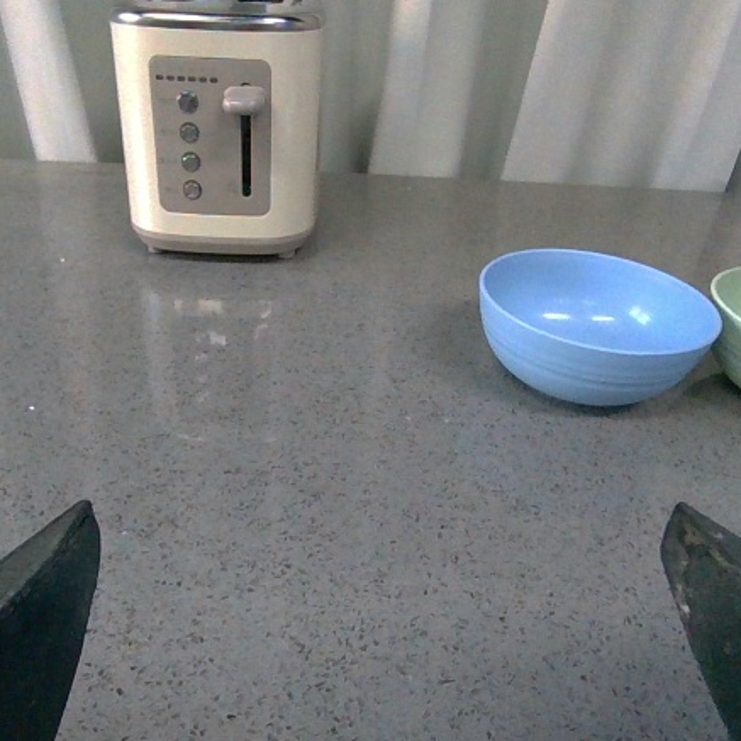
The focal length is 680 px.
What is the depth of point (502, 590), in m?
0.280
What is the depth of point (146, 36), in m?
0.453
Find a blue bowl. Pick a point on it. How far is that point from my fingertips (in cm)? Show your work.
Where the fingertips would meet: at (370, 527), depth: about 10.2 cm
Blue bowl: at (592, 328), depth: about 44.2 cm
Forward = object depth - fingertip depth = 44.2 - 10.2 = 34.0 cm
Right of the fingertips: about 17.5 cm
Down from the fingertips: about -5.8 cm
Distance = sqrt(forward^2 + right^2 + down^2) = sqrt(34.0^2 + 17.5^2 + (-5.8)^2) = 38.7 cm
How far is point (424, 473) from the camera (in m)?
0.340
